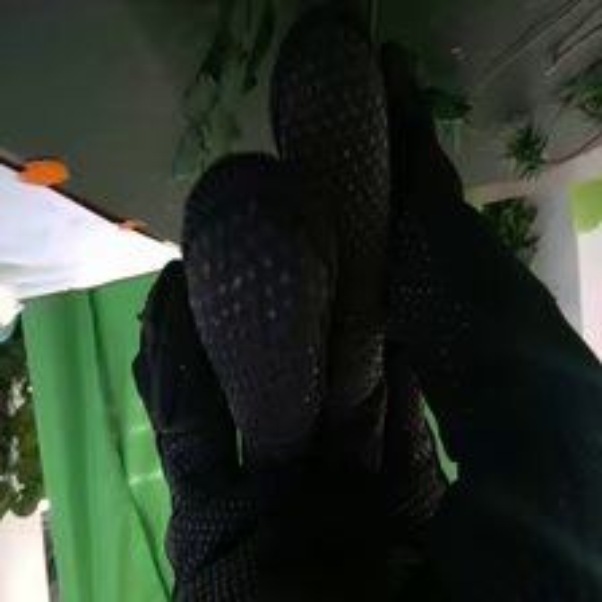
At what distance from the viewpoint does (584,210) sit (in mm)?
2275

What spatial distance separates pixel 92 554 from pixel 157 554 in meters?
0.249

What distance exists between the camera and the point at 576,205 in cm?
230.2

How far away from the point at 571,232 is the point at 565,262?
0.136 meters

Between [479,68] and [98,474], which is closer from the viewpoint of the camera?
[479,68]

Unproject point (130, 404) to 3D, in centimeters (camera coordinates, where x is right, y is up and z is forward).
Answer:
(-72.8, -24.9, 126.4)

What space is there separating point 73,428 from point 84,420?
4.2 cm

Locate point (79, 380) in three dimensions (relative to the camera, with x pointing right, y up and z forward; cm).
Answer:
(-92.2, -18.8, 123.5)

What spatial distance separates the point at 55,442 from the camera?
1.214 m

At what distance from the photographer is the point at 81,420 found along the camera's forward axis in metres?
1.236

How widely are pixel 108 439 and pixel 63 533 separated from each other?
268 mm

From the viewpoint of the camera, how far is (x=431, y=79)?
0.423ft

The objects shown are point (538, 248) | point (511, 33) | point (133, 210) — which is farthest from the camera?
point (538, 248)

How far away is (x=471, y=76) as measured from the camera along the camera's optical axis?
0.436 feet

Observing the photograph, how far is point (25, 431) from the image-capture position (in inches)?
93.13

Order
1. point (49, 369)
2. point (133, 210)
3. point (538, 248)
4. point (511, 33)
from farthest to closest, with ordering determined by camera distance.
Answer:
1. point (538, 248)
2. point (49, 369)
3. point (133, 210)
4. point (511, 33)

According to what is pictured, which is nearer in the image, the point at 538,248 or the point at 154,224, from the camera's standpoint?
the point at 154,224

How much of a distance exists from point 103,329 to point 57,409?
0.814ft

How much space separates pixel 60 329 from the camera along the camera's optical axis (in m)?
1.222

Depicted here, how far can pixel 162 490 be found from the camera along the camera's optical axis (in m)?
1.295

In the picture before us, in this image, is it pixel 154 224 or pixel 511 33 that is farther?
pixel 154 224

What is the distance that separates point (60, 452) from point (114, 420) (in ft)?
0.697

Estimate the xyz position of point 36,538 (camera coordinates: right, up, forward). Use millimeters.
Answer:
(-2388, -1203, 2690)
